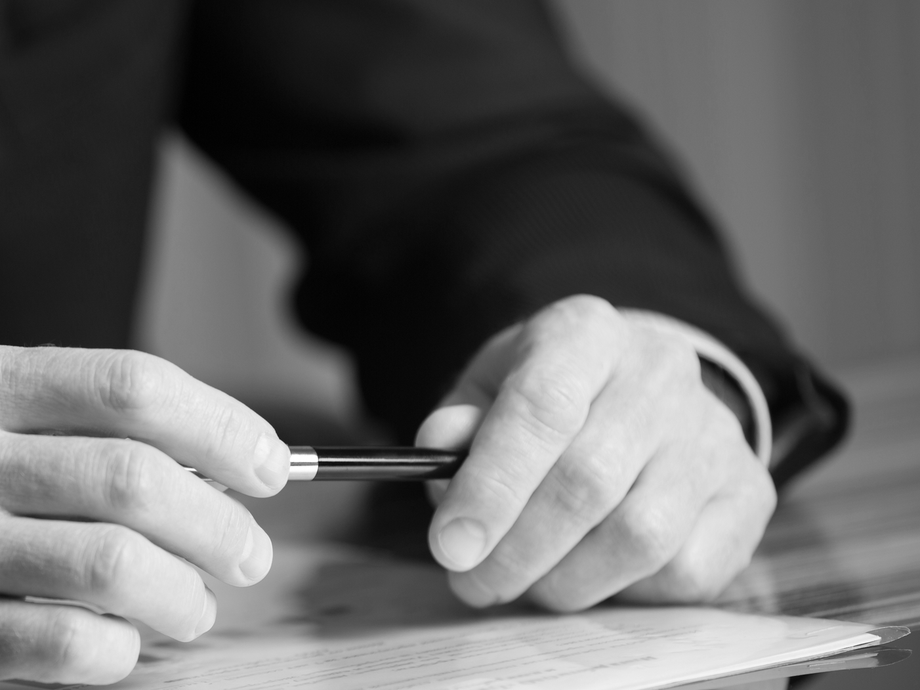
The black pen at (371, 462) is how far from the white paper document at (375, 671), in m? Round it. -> That's roughly 0.05 m.
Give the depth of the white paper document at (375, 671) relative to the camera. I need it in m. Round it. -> Estimated at 0.45 m.
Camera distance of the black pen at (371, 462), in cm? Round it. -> 47 cm, roughly.
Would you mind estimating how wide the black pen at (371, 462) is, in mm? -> My estimate is 8 mm.
